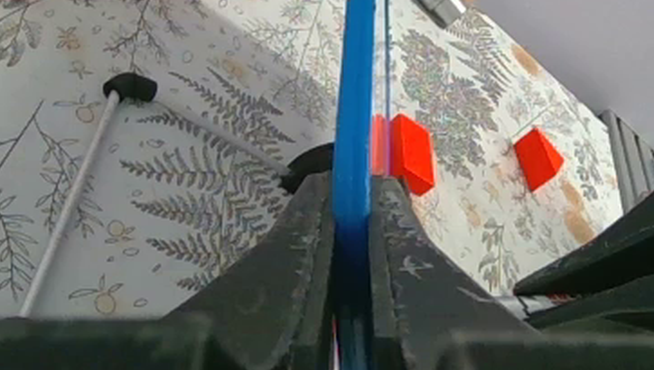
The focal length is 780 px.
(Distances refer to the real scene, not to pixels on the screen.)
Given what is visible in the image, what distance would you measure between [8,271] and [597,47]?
673mm

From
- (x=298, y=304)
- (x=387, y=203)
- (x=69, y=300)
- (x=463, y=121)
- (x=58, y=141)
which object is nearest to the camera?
(x=298, y=304)

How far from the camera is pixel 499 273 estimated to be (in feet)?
1.595

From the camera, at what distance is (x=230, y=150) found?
0.383 meters

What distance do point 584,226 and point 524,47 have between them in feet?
0.863

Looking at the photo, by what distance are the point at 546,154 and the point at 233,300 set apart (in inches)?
20.85

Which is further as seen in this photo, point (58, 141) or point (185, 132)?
point (185, 132)

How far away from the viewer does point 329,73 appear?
1.608ft

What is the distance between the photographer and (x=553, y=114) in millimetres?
716

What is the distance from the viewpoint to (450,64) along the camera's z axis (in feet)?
2.053

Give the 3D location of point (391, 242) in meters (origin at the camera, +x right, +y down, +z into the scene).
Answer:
(0.009, 0.008, 0.106)

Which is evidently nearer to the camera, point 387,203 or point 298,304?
point 298,304

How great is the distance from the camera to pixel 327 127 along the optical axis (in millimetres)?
453

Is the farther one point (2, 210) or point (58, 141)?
point (58, 141)

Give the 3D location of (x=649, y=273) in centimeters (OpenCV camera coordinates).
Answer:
(11.5, 3.1, 27.7)

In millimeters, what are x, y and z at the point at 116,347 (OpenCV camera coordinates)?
(-9, 7, 35)

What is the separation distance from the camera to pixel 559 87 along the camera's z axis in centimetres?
77.4

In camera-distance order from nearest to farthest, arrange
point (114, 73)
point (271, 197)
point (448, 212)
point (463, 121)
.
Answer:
1. point (114, 73)
2. point (271, 197)
3. point (448, 212)
4. point (463, 121)

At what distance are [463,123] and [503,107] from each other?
8.4cm

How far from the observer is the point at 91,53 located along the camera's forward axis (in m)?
0.357

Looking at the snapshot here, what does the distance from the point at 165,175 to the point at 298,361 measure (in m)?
0.289

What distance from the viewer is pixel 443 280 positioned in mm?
93

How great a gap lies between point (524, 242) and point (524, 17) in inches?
13.35
